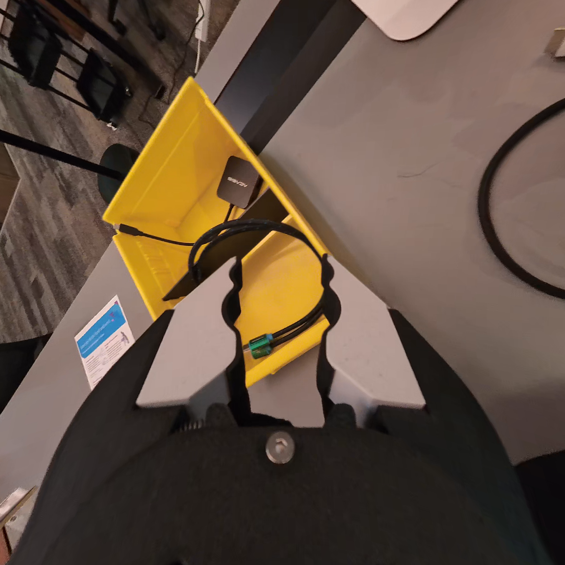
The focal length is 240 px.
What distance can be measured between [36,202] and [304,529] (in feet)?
10.167

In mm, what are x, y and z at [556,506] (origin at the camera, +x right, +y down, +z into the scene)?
(227, 186, 197)

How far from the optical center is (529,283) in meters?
0.209

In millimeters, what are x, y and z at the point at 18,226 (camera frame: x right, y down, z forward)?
(-2529, -534, 2270)

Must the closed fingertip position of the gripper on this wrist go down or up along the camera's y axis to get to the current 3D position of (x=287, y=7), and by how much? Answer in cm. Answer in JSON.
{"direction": "up", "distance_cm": 33.5}

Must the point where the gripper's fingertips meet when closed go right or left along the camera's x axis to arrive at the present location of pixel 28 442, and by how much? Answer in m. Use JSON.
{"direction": "left", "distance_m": 0.796}

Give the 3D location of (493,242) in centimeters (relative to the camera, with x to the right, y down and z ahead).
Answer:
(19.4, -3.7, 21.8)

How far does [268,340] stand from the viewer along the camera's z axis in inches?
12.06

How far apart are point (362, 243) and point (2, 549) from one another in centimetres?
158.0

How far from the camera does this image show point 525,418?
218mm

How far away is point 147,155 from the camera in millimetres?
282

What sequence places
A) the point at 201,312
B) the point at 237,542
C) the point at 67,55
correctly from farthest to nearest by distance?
the point at 67,55, the point at 201,312, the point at 237,542

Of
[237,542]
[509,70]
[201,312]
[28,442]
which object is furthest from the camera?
[28,442]

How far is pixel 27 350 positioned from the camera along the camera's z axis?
88.5 centimetres

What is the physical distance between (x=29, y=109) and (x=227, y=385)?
11.078ft

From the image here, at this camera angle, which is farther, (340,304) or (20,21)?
(20,21)

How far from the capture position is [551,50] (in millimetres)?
199

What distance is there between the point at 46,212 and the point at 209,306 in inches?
112.11

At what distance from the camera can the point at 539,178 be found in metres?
0.208

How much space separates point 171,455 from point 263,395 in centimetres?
32.5

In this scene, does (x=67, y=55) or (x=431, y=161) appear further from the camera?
(x=67, y=55)

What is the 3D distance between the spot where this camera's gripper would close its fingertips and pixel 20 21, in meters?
2.119

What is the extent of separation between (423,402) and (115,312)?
0.608m

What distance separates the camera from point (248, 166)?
31.8cm

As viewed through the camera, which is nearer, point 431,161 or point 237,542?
point 237,542

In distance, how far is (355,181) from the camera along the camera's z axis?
27.6cm

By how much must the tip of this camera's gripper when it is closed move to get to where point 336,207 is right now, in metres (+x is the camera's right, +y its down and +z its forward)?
(0.065, -0.075, 0.135)
